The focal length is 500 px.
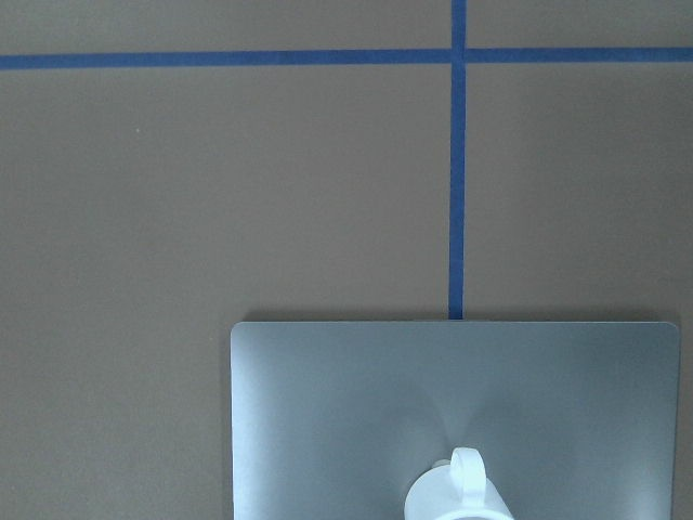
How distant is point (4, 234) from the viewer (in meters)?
0.356

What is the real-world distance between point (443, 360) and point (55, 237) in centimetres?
28.5

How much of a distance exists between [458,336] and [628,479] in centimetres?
15.3

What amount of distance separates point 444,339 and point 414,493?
0.103m

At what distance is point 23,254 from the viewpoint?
35.7cm

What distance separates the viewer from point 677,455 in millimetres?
350

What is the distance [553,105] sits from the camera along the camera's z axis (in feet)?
1.108

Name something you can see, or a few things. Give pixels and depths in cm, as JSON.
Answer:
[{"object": "laptop lid", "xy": [433, 400], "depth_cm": 34.7}]

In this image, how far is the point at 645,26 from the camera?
0.332 m

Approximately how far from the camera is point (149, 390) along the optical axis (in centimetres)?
36.0

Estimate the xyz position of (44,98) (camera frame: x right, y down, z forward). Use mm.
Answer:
(-210, -115, 349)

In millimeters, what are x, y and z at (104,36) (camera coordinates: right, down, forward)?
(-166, -156, 344)

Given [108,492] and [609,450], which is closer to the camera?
[609,450]

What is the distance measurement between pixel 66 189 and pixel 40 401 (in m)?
0.155

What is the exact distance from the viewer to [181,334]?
0.357 metres

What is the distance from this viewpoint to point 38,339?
1.183 feet
